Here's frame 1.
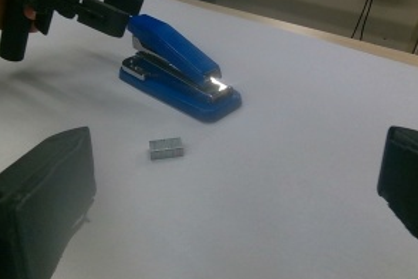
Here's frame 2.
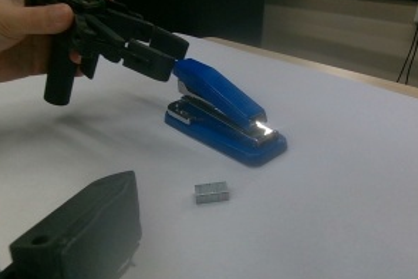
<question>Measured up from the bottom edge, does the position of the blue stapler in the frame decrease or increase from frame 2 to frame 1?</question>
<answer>increase</answer>
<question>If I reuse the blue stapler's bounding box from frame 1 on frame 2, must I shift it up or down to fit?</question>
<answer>down</answer>
